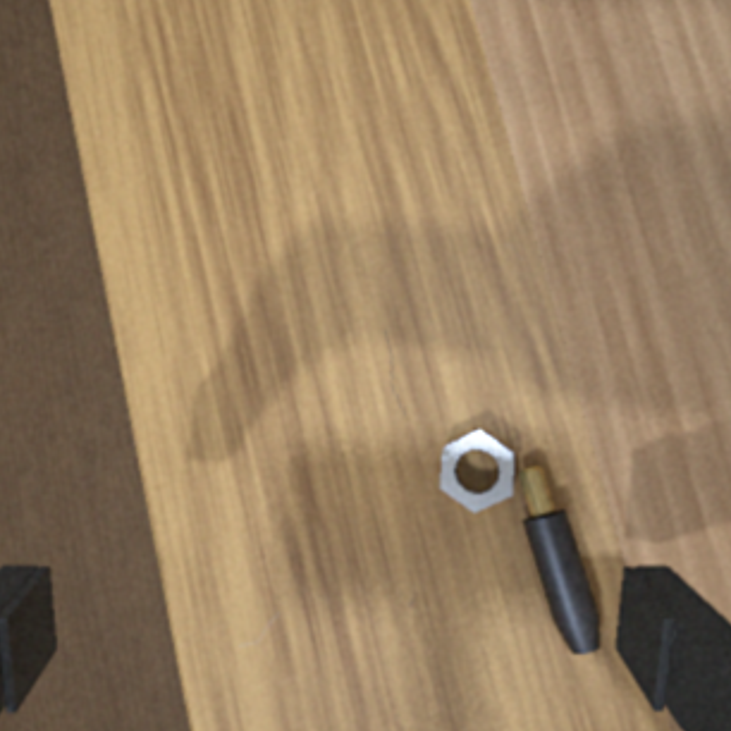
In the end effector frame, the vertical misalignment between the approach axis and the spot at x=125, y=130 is 9.3 cm up.
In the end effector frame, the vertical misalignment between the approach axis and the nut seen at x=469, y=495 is 0.7 cm up.
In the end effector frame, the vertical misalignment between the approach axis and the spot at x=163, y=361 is 3.0 cm up.
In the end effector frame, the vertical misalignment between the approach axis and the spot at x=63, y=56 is 11.6 cm up.
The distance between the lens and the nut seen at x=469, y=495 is 15.2 cm.
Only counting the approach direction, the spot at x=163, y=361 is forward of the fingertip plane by 6.8 cm.
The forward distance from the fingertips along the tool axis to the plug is 2.2 cm.
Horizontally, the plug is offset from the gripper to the right.
